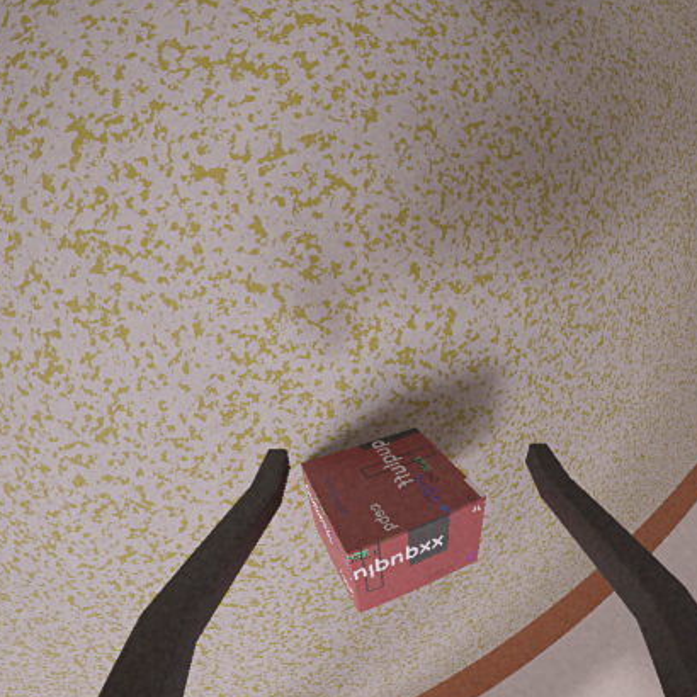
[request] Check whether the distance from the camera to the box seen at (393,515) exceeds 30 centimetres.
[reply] no
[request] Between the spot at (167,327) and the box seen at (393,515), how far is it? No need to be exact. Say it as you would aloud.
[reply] eleven centimetres
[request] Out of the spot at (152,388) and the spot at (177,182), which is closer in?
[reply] the spot at (177,182)
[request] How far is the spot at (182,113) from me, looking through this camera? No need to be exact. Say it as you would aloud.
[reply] twelve centimetres
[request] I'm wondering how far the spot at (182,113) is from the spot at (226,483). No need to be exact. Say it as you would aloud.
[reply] sixteen centimetres
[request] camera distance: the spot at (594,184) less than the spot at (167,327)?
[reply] no
